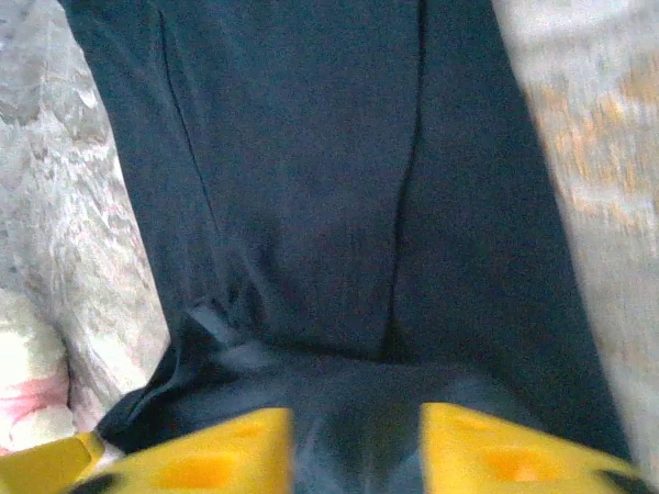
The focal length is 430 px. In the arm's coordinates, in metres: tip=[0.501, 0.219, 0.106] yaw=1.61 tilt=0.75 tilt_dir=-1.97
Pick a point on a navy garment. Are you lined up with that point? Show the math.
Navy garment: at (333, 159)
Going straight down, the gripper lands at: (502, 332)
Error right in the picture ≈ -0.076 m
Error up in the picture ≈ 0.067 m
Picture right, in the arm's axes = (cos(yaw), sin(yaw)) = (cos(1.61), sin(1.61)) = (-0.039, 0.999)
Picture up, in the arm's axes = (-sin(yaw), cos(yaw)) = (-0.999, -0.039)
Move = error right * picture right + error up * picture up = -0.076 * (-0.039, 0.999) + 0.067 * (-0.999, -0.039) = (-0.064, -0.079) m
New position = tip + move = (0.501, 0.219) + (-0.064, -0.079) = (0.437, 0.140) m
Distance to move = sqrt((-0.064)^2 + (-0.079)^2) = 0.102 m
Lined up (within 0.02 m)? 0.102 >= 0.02, so no
